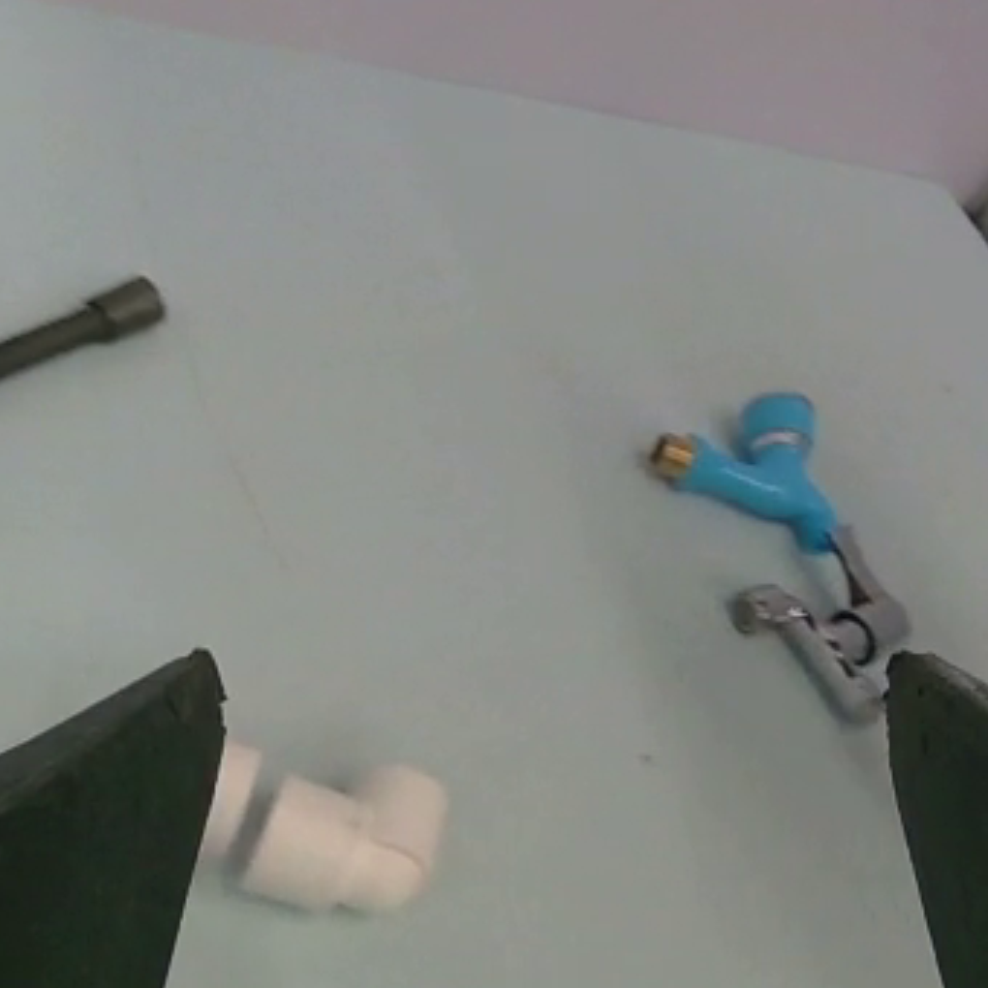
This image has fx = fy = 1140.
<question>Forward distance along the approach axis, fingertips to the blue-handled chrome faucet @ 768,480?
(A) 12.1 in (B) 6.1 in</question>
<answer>(A) 12.1 in</answer>
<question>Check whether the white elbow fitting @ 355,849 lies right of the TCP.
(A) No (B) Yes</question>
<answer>(A) No</answer>
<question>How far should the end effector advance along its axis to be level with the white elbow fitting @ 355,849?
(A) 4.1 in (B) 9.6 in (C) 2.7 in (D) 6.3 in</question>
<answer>(C) 2.7 in</answer>
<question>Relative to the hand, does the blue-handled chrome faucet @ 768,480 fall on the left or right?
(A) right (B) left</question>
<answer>(A) right</answer>
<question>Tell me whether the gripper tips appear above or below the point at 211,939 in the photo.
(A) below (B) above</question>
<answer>(B) above</answer>
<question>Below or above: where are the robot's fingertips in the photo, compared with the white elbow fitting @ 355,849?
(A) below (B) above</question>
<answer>(B) above</answer>
